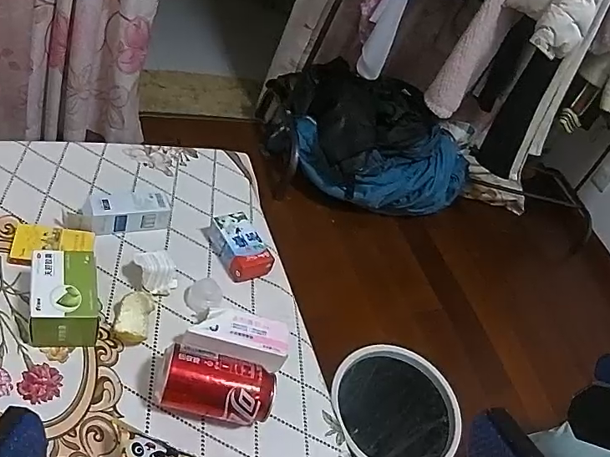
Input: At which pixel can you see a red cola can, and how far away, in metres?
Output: (x=219, y=383), 0.47 m
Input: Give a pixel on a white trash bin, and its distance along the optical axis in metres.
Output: (x=394, y=413), 0.93 m
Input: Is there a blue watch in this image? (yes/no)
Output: No
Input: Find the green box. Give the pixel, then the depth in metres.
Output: (x=60, y=289), 0.49 m
